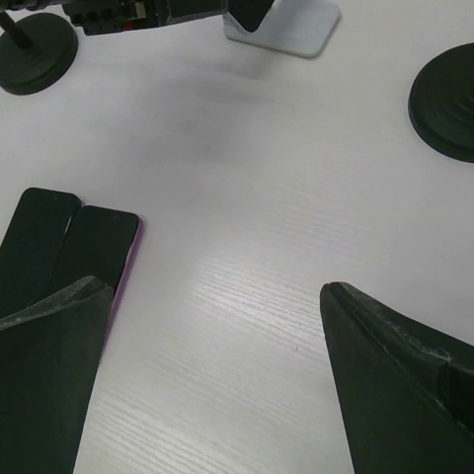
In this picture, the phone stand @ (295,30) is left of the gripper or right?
With the gripper as reference, the phone stand @ (295,30) sits to the right.
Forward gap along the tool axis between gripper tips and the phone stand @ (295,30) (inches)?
The fingertips would draw even with the phone stand @ (295,30) after a forward move of 13.8 inches.
